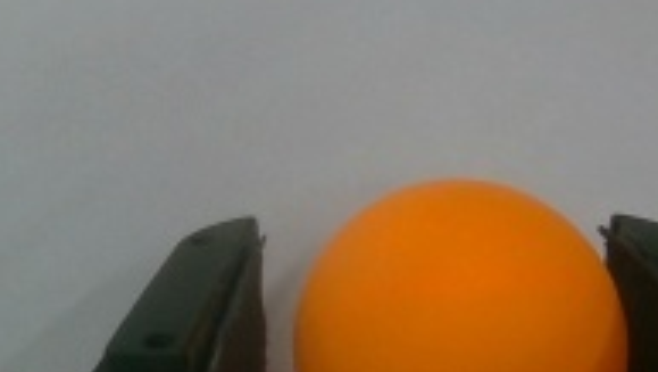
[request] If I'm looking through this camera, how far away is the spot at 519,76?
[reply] About 145 millimetres.
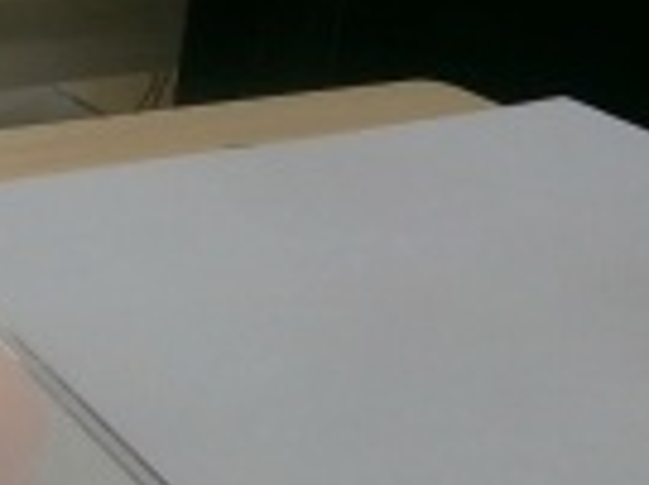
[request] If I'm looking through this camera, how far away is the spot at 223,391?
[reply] About 351 millimetres.
